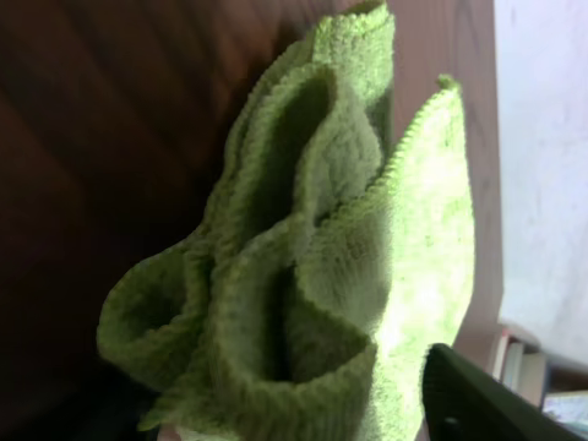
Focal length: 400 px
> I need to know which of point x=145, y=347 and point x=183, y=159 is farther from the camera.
Point x=183, y=159.
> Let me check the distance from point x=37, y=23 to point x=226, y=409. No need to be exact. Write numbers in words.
Seven centimetres.
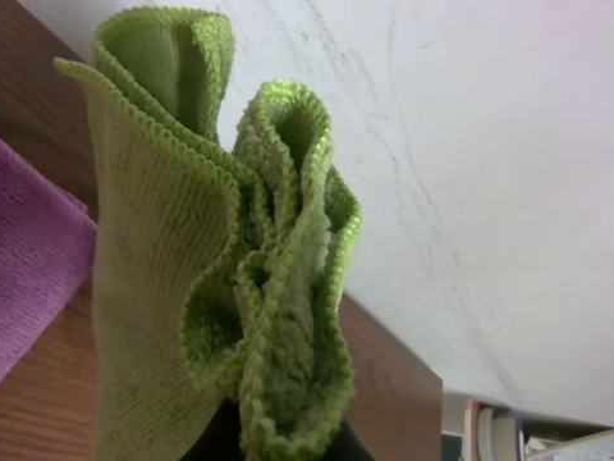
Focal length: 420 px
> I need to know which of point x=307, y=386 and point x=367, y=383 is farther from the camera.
Point x=367, y=383.
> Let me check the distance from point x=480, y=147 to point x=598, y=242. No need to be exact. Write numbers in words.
Twenty-two centimetres.
